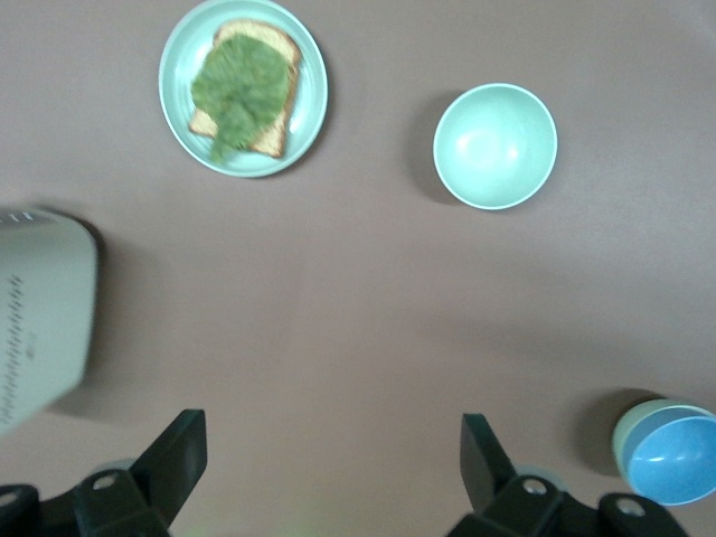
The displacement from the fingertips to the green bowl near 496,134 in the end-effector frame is 17 cm to the right, 20 cm up and 37 cm forward.
